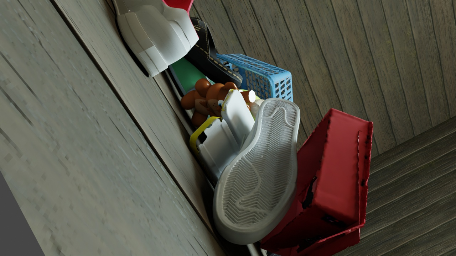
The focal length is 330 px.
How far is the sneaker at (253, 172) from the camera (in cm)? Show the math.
Edges: (299, 109), (224, 238)
Actual span across the view ~ 19.7 cm
Apparent span = sqrt((299 - 224)**2 + (238 - 109)**2) = 149 px
Distance from the camera = focal length * actual span / apparent span = 330 * 19.7 / 149 = 43.6 cm
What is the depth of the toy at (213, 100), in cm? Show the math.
Edges: (191, 120), (254, 92)
Actual span across the view ~ 11.8 cm
Apparent span = sqrt((254 - 191)**2 + (120 - 92)**2) = 69 px
Distance from the camera = focal length * actual span / apparent span = 330 * 11.8 / 69 = 56.4 cm
